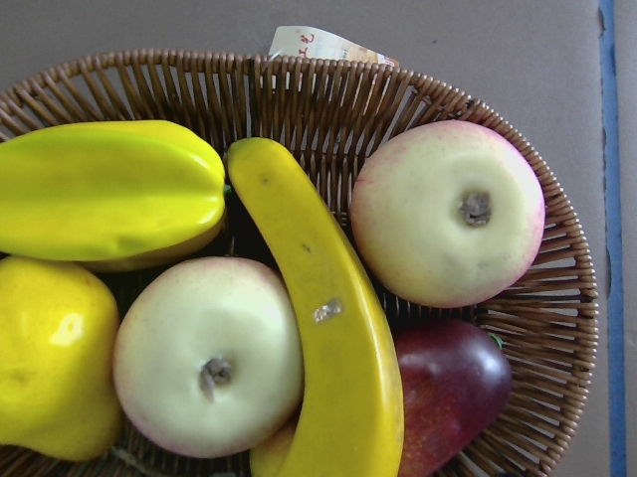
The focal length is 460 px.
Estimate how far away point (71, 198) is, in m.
0.17
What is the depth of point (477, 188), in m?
0.17
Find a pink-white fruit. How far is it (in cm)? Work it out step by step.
Location: (448, 206)
Edge pixels: (369, 266), (527, 161)
Apparent size = sqrt((527 - 369)^2 + (266 - 161)^2) = 190 px
Real size: about 7.5 cm
Distance = focal length * real size / apparent size = 460 * 7.5 / 190 = 18.2 cm
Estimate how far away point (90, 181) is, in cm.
17.4
